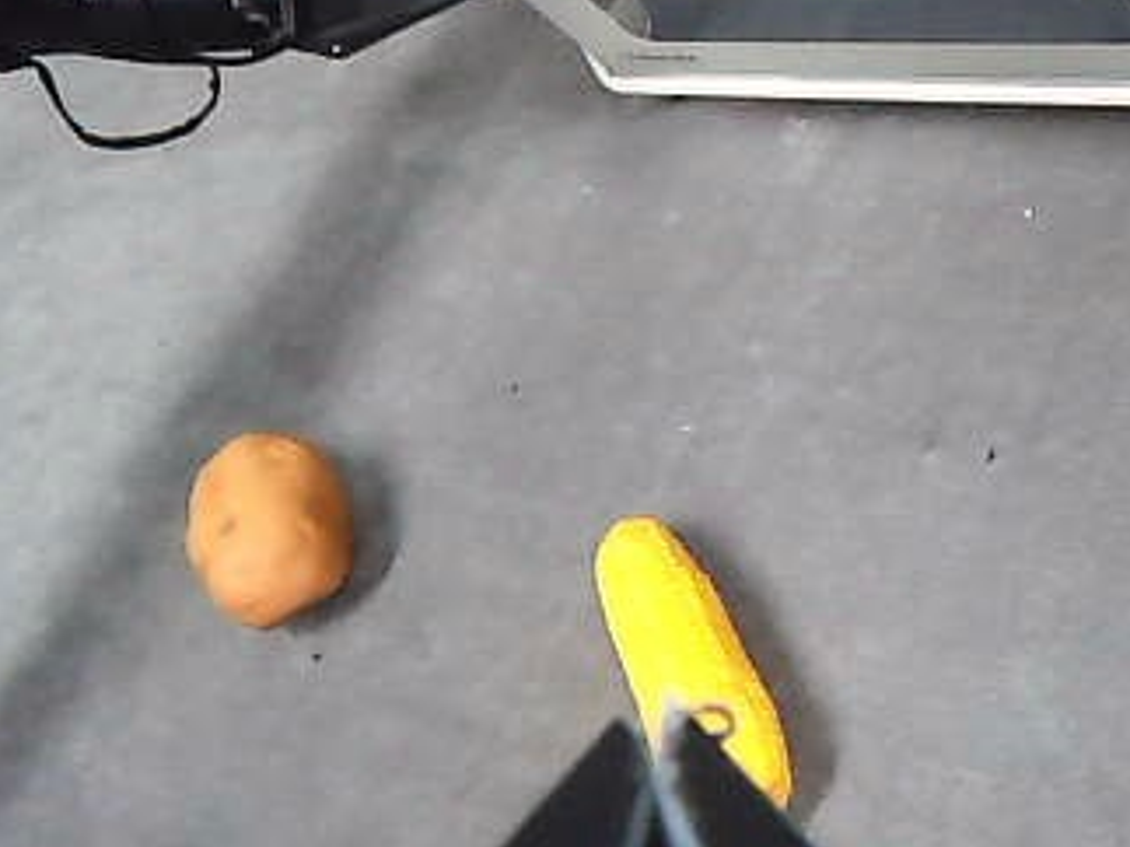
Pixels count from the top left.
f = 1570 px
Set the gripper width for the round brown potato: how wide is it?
Around 6.4 centimeters.
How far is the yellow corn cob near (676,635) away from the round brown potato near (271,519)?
Around 18.2 centimeters.
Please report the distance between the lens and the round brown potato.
Around 61.6 centimeters.
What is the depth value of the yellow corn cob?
Around 53.2 centimeters.
